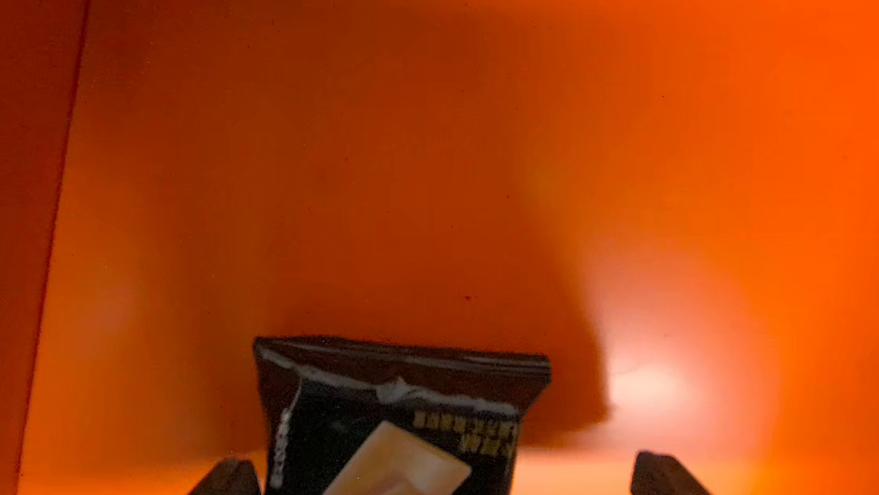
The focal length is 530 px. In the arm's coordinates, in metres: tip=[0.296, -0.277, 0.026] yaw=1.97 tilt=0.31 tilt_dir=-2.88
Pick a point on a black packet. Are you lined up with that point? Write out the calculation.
Black packet: at (391, 489)
Where the gripper would land: (436, 480)
Error right in the picture ≈ -0.007 m
Error up in the picture ≈ 0.002 m
Picture right, in the arm's axes = (cos(yaw), sin(yaw)) = (cos(1.97), sin(1.97)) = (-0.389, 0.921)
Picture up, in the arm's axes = (-sin(yaw), cos(yaw)) = (-0.921, -0.389)
Move = error right × picture right + error up × picture up = -0.007 × (-0.389, 0.921) + 0.002 × (-0.921, -0.389) = (0.001, -0.007) m
New position = tip + move = (0.296, -0.277) + (0.001, -0.007) = (0.297, -0.284) m
Distance to move = √(0.001² + (-0.007)²) = 0.007 m
Lined up (within 0.02 m)? 0.007 < 0.02, so yes
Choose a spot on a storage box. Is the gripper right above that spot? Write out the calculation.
Storage box: at (406, 73)
Where the gripper would land: (436, 480)
Error right in the picture ≈ -0.004 m
Error up in the picture ≈ 0.067 m
Picture right, in the arm's axes = (cos(yaw), sin(yaw)) = (cos(1.97), sin(1.97)) = (-0.389, 0.921)
Picture up, in the arm's axes = (-sin(yaw), cos(yaw)) = (-0.921, -0.389)
Move = error right × picture right + error up × picture up = -0.004 × (-0.389, 0.921) + 0.067 × (-0.921, -0.389) = (-0.060, -0.030) m
New position = tip + move = (0.296, -0.277) + (-0.060, -0.030) = (0.236, -0.307) m
Distance to move = √((-0.060)² + (-0.030)²) = 0.067 m
Lined up (within 0.02 m)? 0.067 ≥ 0.02, so no
